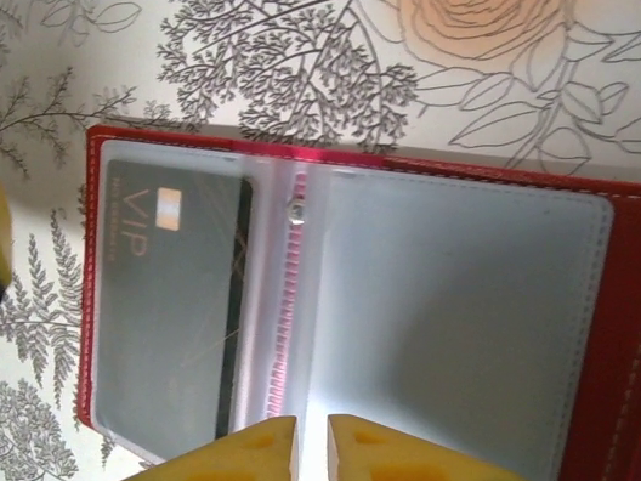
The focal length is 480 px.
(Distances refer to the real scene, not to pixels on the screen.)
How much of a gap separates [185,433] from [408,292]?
8.2 centimetres

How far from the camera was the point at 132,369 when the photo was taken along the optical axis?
0.148 metres

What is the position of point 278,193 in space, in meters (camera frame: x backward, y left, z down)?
(-0.118, 0.010, -0.012)

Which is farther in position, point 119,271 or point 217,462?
point 119,271

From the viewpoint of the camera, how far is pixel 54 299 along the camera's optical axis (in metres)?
0.176

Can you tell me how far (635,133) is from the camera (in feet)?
0.287

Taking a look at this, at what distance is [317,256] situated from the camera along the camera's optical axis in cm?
11.5

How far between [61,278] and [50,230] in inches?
0.73

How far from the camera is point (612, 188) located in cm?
8.7

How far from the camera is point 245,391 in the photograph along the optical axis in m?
0.128

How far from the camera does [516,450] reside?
94mm

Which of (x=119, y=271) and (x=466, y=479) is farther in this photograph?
(x=119, y=271)

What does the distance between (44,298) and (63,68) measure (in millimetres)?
85

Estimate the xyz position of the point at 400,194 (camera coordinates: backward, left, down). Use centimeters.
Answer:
(-10.3, -1.7, -1.0)

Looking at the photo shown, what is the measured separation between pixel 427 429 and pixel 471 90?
0.073 meters

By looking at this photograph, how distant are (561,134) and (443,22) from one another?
0.034m

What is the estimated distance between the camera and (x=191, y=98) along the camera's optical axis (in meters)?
0.136

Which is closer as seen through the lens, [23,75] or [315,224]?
[315,224]

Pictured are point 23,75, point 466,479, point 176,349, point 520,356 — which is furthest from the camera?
point 23,75

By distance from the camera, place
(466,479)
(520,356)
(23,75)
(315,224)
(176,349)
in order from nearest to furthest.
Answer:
(466,479) → (520,356) → (315,224) → (176,349) → (23,75)

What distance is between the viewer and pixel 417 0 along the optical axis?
104 millimetres

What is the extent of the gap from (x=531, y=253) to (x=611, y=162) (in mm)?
22

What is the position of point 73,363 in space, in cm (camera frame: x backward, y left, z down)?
(-17.4, 9.3, 4.6)
